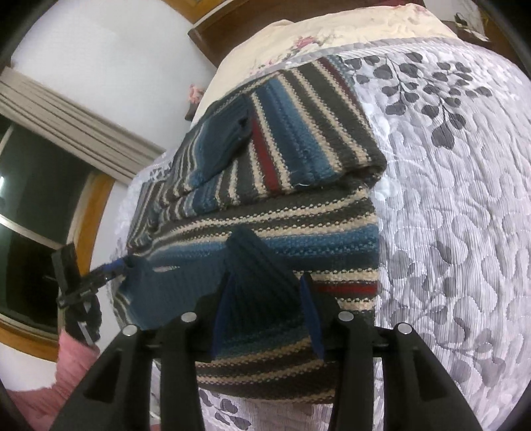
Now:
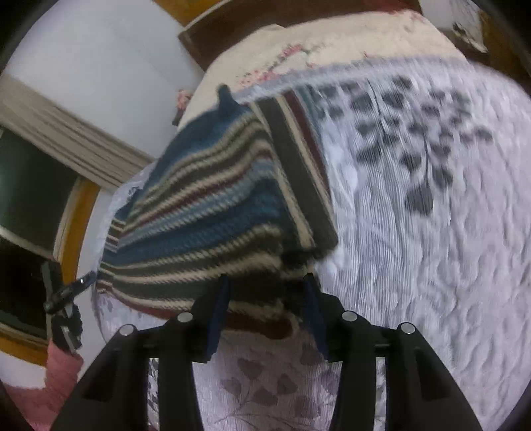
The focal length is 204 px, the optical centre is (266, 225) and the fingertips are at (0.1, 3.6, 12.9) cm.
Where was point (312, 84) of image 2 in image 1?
[340, 55]
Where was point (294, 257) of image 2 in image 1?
[349, 184]
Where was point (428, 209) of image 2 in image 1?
[451, 143]
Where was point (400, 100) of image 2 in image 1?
[414, 69]
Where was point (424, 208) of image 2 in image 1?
[448, 143]
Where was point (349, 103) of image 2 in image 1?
[372, 72]
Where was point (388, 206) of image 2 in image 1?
[419, 143]
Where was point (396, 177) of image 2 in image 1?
[422, 123]
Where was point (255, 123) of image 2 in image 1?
[297, 84]
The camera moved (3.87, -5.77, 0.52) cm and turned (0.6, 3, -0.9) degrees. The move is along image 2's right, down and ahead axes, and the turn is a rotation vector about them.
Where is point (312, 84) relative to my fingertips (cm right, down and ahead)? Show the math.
Same point in image 1: (340, 55)
Lens distortion: too large to triangulate
Estimated depth: about 19.7 cm
Right of the camera: about 5.5 cm
Down from the camera: about -17.1 cm
From the fingertips = (right, down, depth) - fingertips = (5.5, -17.1, 19.7) - (0.1, 3.6, 12.9) = (5.4, -20.7, 6.8) cm
Would closing now pinch that exact spot? no
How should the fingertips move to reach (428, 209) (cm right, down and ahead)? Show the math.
Same point in image 1: (451, 143)
Lens distortion: too large to triangulate
Estimated depth: about 11.8 cm
Right of the camera: about 12.2 cm
Down from the camera: about -1.3 cm
From the fingertips = (right, down, depth) - fingertips = (12.2, -1.3, 11.8) - (0.1, 3.6, 12.9) = (12.1, -4.9, -1.1) cm
Would closing now pinch that exact spot? no
